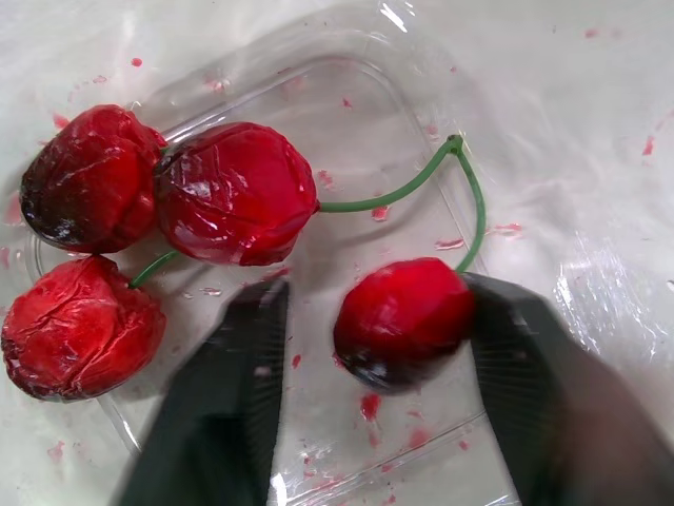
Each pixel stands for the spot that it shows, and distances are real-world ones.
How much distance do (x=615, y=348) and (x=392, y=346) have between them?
64mm

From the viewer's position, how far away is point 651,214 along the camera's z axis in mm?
103

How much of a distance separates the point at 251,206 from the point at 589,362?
0.213 feet

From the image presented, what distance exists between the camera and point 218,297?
4.37 inches

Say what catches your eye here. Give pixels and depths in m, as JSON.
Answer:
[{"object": "cherry", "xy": [405, 315], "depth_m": 0.079}]

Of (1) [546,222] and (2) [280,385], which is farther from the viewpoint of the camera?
(1) [546,222]

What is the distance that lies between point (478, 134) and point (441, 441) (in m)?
0.082

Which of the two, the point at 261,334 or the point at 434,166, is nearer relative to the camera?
the point at 261,334

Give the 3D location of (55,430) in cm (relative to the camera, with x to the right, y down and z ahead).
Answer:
(-7.9, 5.0, 11.5)

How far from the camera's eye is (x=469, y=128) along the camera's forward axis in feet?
0.351

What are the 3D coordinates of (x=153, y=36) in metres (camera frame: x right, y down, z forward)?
(-0.049, -0.058, 0.109)

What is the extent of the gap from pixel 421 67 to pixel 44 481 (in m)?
0.154

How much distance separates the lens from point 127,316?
0.095 m

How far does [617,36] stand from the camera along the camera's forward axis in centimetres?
10.2

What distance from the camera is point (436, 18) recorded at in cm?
10.3

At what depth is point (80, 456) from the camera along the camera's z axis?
0.116 meters

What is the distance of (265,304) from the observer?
7.8 cm
